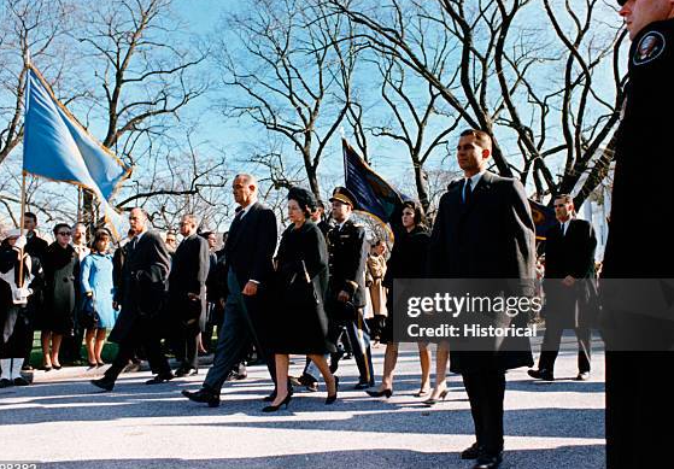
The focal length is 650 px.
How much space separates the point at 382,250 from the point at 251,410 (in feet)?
31.6

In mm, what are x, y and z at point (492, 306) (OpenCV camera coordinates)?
(971, 452, 4074)

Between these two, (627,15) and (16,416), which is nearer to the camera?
(627,15)

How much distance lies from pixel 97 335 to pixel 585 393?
22.8 feet

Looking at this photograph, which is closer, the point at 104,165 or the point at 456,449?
the point at 456,449

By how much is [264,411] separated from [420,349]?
1.81 metres

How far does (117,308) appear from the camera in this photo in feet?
31.9

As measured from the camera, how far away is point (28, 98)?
8237 millimetres

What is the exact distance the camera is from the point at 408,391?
7114 millimetres

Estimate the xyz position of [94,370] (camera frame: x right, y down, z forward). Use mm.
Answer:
(-3503, 1969, 9345)

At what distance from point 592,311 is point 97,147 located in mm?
6516

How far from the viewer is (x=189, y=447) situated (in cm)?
449

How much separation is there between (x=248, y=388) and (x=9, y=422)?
8.85ft

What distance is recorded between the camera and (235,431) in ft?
16.7

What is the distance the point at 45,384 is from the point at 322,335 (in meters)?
4.41

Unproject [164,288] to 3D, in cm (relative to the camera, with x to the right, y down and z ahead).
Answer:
(-211, 66, 791)

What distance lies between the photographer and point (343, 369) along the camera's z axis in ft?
30.8

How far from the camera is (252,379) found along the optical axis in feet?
28.0

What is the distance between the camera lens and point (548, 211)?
490 inches

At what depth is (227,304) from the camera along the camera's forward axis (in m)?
6.38

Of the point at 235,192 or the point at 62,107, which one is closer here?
the point at 235,192

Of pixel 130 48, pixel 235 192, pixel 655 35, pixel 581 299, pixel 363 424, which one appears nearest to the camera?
pixel 655 35

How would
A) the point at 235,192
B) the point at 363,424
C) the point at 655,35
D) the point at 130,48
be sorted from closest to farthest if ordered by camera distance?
the point at 655,35
the point at 363,424
the point at 235,192
the point at 130,48
